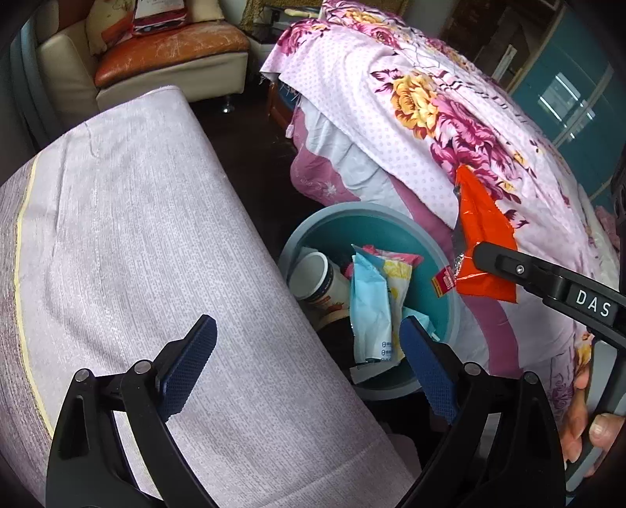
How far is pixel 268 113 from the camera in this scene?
0.76m

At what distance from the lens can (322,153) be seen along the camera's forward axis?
50.5 centimetres

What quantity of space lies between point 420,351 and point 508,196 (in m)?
0.26

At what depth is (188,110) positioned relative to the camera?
0.24 m

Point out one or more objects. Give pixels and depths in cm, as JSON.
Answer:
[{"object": "floral pink sheet", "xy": [423, 98], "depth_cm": 27.7}, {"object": "bed", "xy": [391, 188], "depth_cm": 39.1}, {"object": "teal bin", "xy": [395, 223], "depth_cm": 30.7}, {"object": "cream sofa", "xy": [184, 67], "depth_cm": 60.2}]

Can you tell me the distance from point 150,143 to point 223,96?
900 mm

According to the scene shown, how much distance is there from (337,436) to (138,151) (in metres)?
0.32

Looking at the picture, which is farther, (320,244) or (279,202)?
(279,202)

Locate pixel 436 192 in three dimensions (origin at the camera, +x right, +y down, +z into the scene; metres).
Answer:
(0.189, -0.091, 0.305)

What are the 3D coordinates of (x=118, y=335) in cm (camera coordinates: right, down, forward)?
(-13.2, 5.7, 12.4)

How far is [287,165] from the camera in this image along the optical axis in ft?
2.98

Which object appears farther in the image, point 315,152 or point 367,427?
point 315,152

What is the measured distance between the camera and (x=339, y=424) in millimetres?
132

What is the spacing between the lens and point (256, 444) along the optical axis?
116mm

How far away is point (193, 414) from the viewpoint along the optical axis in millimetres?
116

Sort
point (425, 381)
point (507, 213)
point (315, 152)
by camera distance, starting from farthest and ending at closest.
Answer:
point (315, 152), point (507, 213), point (425, 381)

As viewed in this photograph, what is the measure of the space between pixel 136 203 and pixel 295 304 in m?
0.16

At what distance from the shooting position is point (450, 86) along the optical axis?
0.30 m
